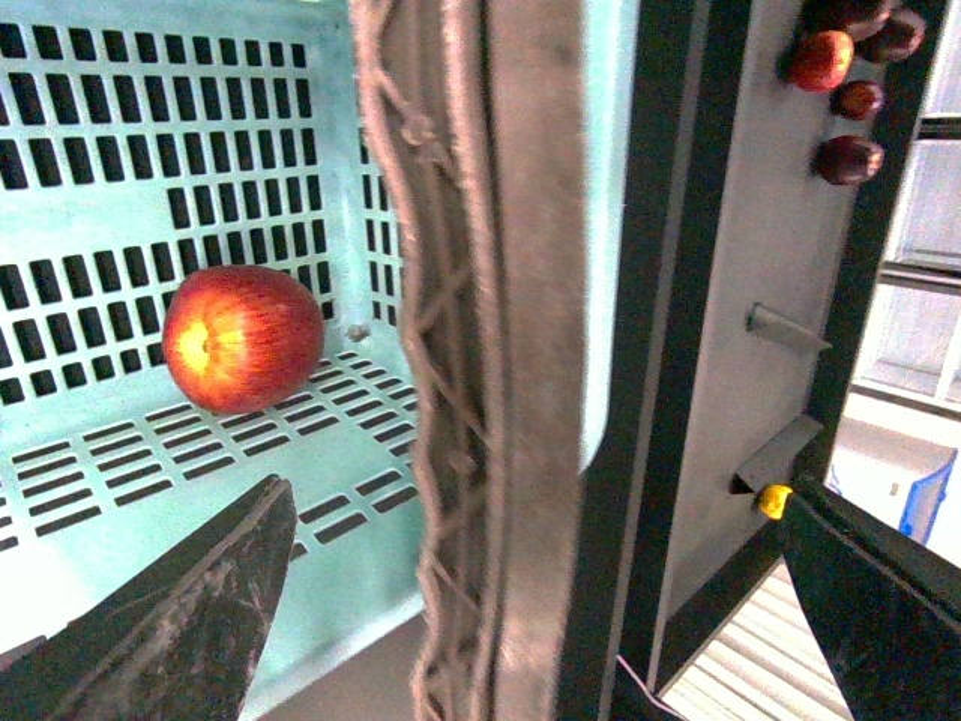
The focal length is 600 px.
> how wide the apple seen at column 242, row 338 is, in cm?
roughly 8.2 cm
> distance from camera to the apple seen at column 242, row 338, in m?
The apple seen at column 242, row 338 sits about 0.304 m away.
